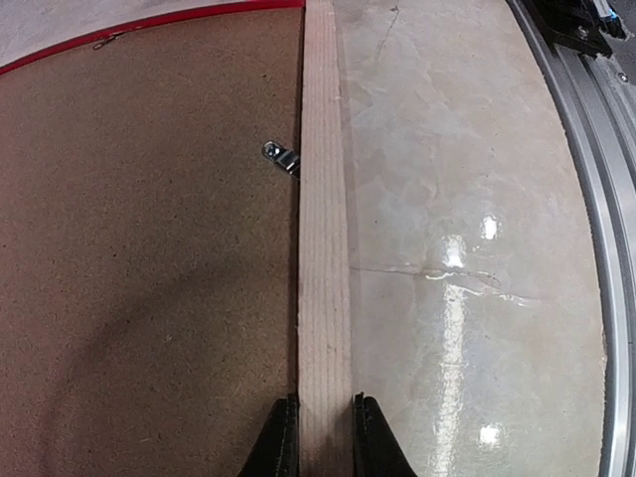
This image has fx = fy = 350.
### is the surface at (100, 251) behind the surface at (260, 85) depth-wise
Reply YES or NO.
NO.

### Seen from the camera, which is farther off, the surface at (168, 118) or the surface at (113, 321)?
The surface at (168, 118).

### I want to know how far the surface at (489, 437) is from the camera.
About 10.0 cm.

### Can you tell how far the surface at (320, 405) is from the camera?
About 9.4 cm.

